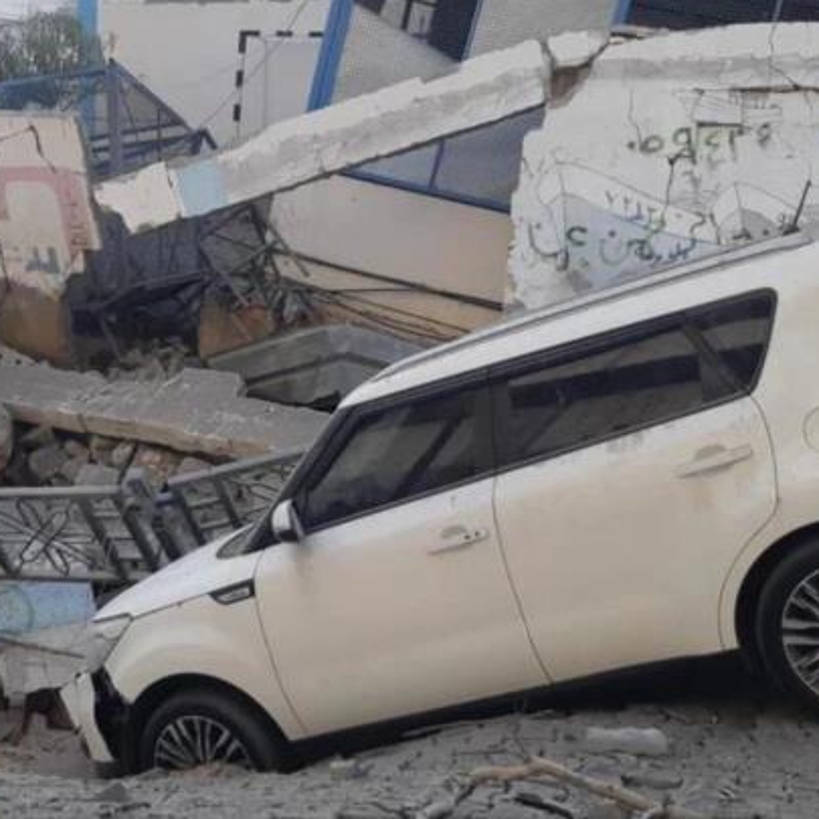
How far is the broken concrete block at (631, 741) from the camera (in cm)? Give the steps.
Opposite edges: (582, 739), (670, 742)
True size ≈ 28.6 cm
Size in pixels = √((670 − 582)² + (742 − 739)²) = 88 px
Focal length ≈ 1860 px
Depth = focal length × true size / size in pixels = 1860 × 28.6 / 88 = 604.5 cm
